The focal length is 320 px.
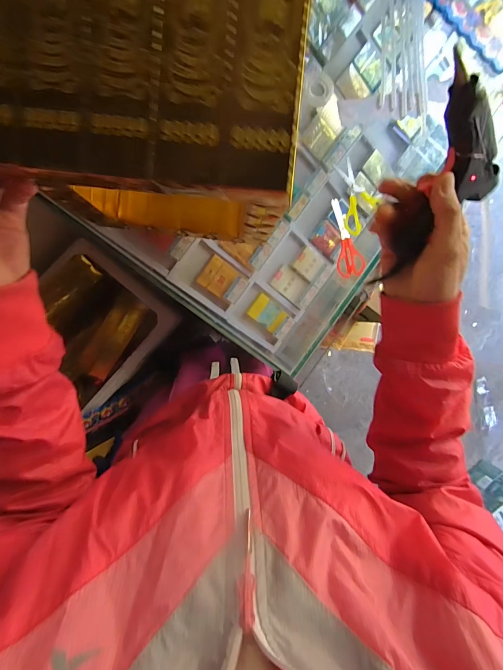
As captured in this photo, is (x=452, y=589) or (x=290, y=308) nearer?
(x=452, y=589)

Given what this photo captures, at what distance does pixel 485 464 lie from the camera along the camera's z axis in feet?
4.762

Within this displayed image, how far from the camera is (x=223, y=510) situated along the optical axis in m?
0.227

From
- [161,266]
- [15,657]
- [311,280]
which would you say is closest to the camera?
[15,657]

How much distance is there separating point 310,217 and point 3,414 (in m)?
0.599

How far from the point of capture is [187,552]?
0.203m

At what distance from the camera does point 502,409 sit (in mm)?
1465

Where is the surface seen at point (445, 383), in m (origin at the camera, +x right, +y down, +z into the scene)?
(0.178, 0.043, 0.290)

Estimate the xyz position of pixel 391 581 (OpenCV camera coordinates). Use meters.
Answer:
(0.088, 0.152, 0.208)

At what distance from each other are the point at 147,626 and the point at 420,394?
0.857 feet

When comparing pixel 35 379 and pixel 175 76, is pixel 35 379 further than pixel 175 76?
Yes

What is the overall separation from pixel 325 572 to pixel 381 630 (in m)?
0.037

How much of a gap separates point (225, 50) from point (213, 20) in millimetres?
17

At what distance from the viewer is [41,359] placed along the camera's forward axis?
10.47 inches

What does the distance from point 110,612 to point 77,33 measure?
1.056 feet

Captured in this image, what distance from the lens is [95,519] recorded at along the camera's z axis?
0.214 m

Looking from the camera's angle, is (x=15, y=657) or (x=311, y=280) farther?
(x=311, y=280)

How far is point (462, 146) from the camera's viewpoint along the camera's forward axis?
0.755 feet

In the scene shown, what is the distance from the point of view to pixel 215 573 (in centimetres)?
19.6

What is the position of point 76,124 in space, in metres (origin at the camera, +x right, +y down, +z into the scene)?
(-0.106, -0.128, 0.193)

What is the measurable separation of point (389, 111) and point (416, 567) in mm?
608

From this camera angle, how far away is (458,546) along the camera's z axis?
26.8 centimetres

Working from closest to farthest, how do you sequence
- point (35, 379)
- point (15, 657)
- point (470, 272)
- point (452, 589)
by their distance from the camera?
1. point (15, 657)
2. point (452, 589)
3. point (35, 379)
4. point (470, 272)
